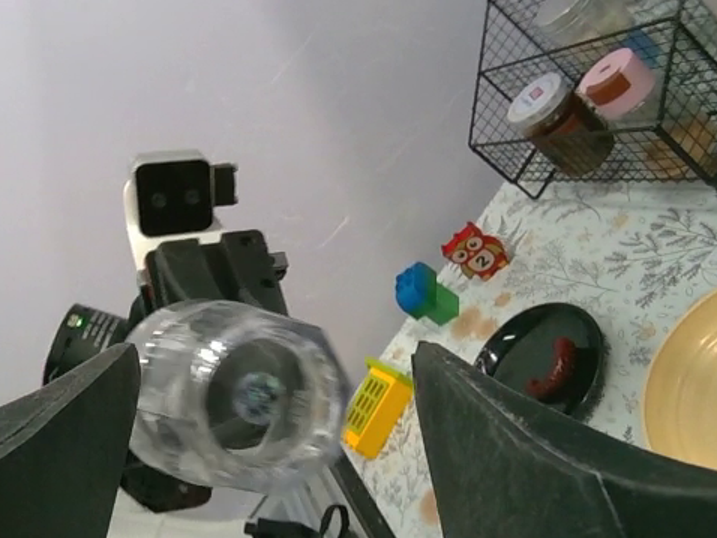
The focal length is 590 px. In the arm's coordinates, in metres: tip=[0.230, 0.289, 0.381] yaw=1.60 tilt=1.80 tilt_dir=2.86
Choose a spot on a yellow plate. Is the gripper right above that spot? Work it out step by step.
Yellow plate: pixel (695, 394)
Where the gripper would land: (275, 358)
Gap right in the image ~ 0.037 m
Gap up in the image ~ 0.211 m (measured in the arm's xy plane; from this camera angle, the point appears below the landing spot)
Image right, in the arm's axes = (cos(yaw), sin(yaw)) = (cos(1.60), sin(1.60)) = (-0.029, 1.000)
Image up, in the arm's axes = (-sin(yaw), cos(yaw)) = (-1.000, -0.029)
Move = gap right * image right + gap up * image up = 0.037 * (-0.029, 1.000) + 0.211 * (-1.000, -0.029) = (-0.212, 0.031) m
Target = tip + move = (0.230, 0.289) + (-0.212, 0.031) = (0.018, 0.320) m
Distance to move = sqrt((-0.212)**2 + 0.031**2) = 0.214 m
Lined up (within 0.02 m)? 0.214 >= 0.02, so no
